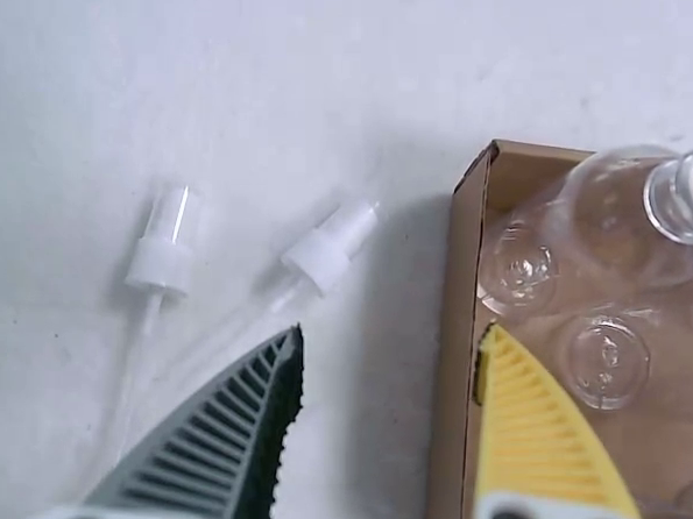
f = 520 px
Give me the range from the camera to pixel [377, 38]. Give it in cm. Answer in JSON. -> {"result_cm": 25.5}
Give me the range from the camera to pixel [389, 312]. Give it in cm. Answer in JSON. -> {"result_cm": 22.0}
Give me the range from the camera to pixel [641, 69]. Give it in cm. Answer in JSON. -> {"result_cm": 26.6}
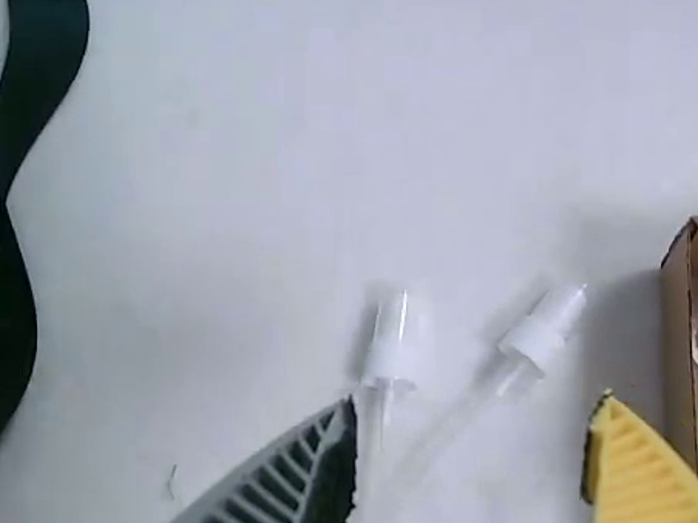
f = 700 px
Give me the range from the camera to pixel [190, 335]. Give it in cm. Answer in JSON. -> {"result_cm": 32.0}
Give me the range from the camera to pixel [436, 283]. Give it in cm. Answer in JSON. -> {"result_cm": 30.9}
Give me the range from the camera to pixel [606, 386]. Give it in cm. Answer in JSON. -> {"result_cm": 27.9}
